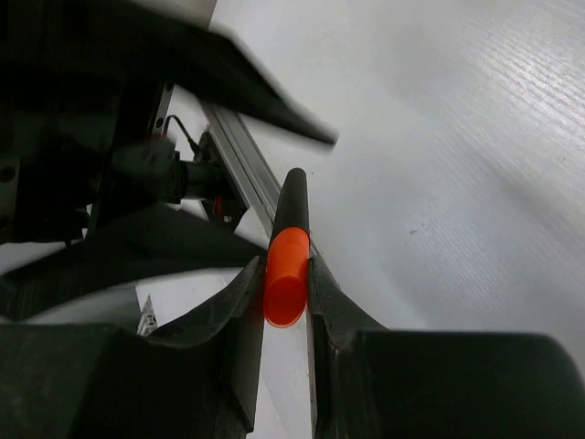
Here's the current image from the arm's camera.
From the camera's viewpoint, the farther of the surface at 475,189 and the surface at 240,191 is the surface at 240,191.
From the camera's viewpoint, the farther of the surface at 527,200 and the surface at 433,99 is the surface at 433,99.
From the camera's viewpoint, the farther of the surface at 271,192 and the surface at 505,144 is the surface at 271,192.
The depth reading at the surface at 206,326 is 8 cm.
